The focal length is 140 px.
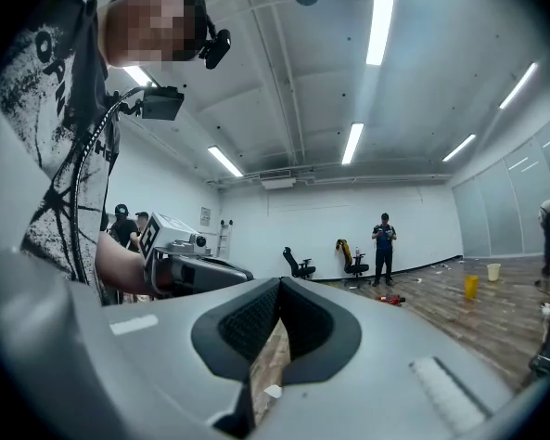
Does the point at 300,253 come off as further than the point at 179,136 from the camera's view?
Yes

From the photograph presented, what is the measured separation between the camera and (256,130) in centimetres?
274.0

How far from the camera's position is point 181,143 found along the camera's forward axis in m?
2.666

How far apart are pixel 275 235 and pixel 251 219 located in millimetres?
965

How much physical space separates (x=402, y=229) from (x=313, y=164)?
10.957ft

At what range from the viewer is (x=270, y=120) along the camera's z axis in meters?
2.489

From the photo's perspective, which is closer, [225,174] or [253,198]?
[225,174]

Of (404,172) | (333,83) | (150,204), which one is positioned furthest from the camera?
(404,172)

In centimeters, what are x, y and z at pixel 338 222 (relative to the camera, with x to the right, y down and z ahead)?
(187.1, 8.4, 387.5)

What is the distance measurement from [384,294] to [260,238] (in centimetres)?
353.1

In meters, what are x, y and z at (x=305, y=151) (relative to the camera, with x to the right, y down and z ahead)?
(0.843, -1.889, 3.565)

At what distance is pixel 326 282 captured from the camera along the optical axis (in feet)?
11.810

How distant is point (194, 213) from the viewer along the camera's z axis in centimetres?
372.6

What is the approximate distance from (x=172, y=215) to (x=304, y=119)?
3.774 m

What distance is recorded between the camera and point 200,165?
131.61 inches

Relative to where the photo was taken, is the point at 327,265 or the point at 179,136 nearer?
the point at 179,136

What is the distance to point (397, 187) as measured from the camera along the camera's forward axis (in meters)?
3.544

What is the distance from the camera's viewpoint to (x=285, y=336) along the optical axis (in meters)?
1.423

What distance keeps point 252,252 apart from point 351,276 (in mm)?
3009

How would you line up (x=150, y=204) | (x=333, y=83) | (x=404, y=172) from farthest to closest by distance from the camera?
(x=404, y=172) > (x=150, y=204) > (x=333, y=83)

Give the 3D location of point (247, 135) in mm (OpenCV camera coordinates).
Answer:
(-655, -1932, 2861)

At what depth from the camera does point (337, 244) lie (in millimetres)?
3548

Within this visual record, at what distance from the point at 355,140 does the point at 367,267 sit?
291.0cm
